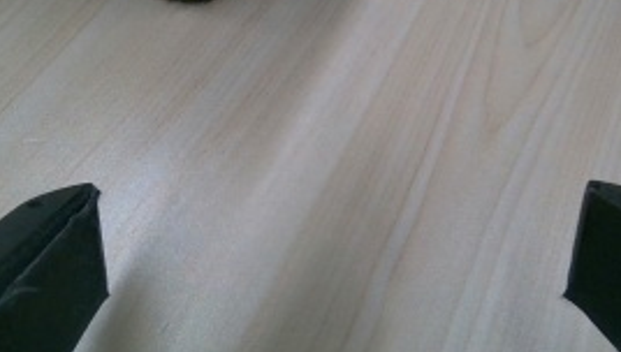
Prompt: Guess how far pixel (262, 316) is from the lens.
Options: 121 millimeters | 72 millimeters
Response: 121 millimeters

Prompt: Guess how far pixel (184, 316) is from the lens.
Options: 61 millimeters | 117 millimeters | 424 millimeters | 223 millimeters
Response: 117 millimeters

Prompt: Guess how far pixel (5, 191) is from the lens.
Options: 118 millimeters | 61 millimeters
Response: 118 millimeters

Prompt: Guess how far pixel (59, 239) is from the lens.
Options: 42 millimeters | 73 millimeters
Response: 73 millimeters

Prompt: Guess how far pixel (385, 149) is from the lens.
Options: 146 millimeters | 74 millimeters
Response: 146 millimeters

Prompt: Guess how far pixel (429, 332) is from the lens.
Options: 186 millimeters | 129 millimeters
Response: 129 millimeters

